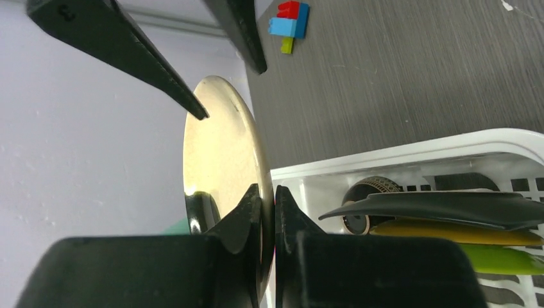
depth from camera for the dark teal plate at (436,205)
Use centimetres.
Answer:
20.6cm.
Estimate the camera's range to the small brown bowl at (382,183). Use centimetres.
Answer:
40.5cm.
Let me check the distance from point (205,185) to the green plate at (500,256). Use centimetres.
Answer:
24.5cm.
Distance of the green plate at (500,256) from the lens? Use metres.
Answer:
0.223m.
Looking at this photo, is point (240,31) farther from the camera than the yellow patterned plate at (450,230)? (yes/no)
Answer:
No.
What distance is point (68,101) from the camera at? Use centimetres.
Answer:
57.1cm.
